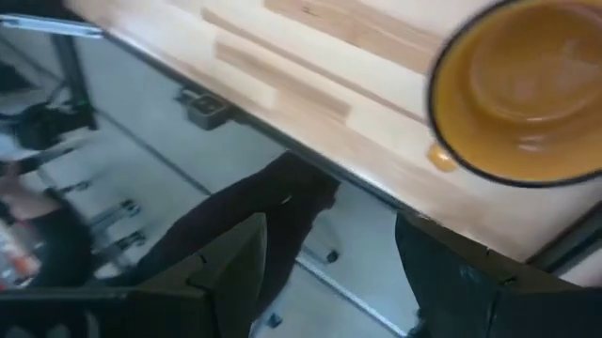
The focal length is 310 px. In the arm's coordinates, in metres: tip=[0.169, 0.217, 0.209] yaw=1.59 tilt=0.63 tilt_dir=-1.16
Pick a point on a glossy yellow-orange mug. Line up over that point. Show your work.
Glossy yellow-orange mug: at (514, 85)
Where the gripper would land: (431, 105)
Offset right in the picture ~ 0.044 m
Offset up in the picture ~ -0.003 m
Picture right, in the arm's axes = (cos(yaw), sin(yaw)) = (cos(1.59), sin(1.59)) = (-0.019, 1.000)
Picture up, in the arm's axes = (-sin(yaw), cos(yaw)) = (-1.000, -0.019)
Move = offset right * picture right + offset up * picture up = 0.044 * (-0.019, 1.000) + (-0.003) * (-1.000, -0.019) = (0.002, 0.044) m
Goal = tip + move = (0.169, 0.217) + (0.002, 0.044) = (0.171, 0.261) m
Length of the move = sqrt(0.002**2 + 0.044**2) = 0.044 m
Lined up already (within 0.02 m)? 0.044 >= 0.02, so no
